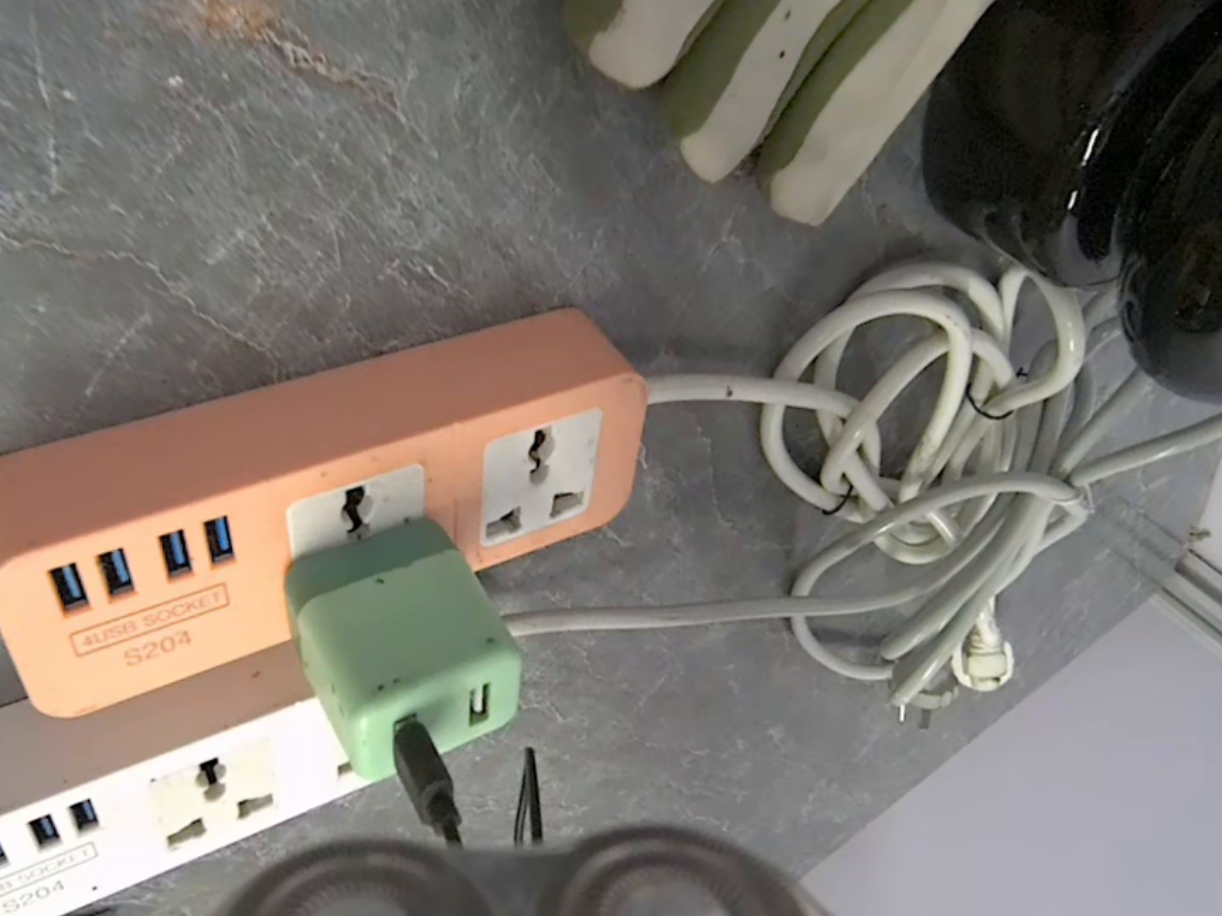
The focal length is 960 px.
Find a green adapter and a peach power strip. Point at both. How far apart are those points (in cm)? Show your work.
Green adapter: at (401, 636), depth ≈ 20.4 cm
Peach power strip: at (146, 530), depth ≈ 19.5 cm
Gap in the image plane ≈ 5.6 cm
Depth gap = 20.4 - 19.5 = 0.9 cm
Total distance = sqrt(gap in the image plane^2 + depth gap^2) = sqrt(5.6^2 + 0.9^2) = 5.7 cm
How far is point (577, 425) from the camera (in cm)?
23.7
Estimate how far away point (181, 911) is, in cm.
33.8
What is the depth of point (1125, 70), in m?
0.231
